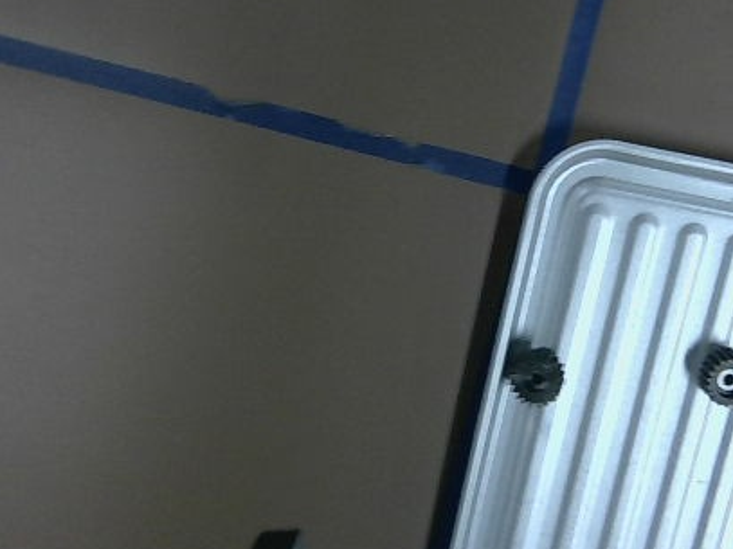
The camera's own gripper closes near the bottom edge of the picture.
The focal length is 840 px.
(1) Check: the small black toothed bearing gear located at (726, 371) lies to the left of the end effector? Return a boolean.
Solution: False
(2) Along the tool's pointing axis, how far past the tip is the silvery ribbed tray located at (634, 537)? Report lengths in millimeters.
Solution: 191
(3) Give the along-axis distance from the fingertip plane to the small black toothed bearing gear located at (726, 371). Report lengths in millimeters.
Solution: 179
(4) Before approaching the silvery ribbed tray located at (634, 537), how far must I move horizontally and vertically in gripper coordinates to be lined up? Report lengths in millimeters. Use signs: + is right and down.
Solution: (+49, +89)
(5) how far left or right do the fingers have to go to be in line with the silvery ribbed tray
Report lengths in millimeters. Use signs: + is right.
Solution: +49
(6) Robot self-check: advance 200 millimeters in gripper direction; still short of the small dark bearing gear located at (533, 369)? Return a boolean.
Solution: False
